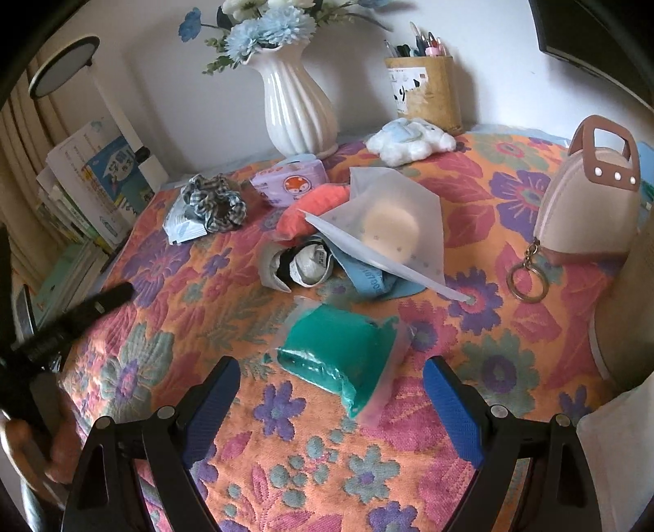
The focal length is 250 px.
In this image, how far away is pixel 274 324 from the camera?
0.159 meters

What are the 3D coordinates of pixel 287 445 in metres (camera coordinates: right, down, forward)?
(-0.022, 0.079, 0.110)

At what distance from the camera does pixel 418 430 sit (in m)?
0.099

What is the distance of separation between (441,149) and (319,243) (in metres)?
0.190

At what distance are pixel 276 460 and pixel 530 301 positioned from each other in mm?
169

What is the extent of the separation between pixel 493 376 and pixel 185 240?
0.955 ft

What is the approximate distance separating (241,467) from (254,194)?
28.6 cm

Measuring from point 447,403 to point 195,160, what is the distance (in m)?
0.592

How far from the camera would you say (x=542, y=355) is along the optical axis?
0.315 feet

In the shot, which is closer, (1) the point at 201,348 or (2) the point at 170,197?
(1) the point at 201,348

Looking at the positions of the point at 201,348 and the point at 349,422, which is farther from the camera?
the point at 201,348

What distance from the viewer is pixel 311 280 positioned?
0.494ft

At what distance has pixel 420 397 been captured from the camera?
0.355 ft

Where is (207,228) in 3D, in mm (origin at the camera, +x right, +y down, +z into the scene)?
(-123, -62, 227)

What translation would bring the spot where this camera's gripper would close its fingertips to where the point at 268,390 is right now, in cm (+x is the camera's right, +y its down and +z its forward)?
(-3.6, 2.0, 0.3)

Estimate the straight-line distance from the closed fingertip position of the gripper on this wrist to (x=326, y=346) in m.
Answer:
0.024

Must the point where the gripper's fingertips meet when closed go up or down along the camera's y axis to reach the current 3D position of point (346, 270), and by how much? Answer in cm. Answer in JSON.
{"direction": "up", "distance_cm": 4.8}

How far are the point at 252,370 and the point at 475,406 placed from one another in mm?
122

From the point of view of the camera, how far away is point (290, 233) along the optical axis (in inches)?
6.66

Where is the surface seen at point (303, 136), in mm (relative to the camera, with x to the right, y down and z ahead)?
(-33, -187, 264)

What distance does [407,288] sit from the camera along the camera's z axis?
0.484ft

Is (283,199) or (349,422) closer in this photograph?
(349,422)

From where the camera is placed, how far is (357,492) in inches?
3.46

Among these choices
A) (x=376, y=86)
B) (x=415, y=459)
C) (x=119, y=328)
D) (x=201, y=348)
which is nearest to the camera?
(x=415, y=459)

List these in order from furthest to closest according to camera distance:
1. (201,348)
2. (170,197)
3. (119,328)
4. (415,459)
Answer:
(170,197) → (119,328) → (201,348) → (415,459)

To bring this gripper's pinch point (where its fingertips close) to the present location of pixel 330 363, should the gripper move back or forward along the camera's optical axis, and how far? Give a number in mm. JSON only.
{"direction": "back", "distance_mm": 25}

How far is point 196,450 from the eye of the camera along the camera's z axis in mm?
62
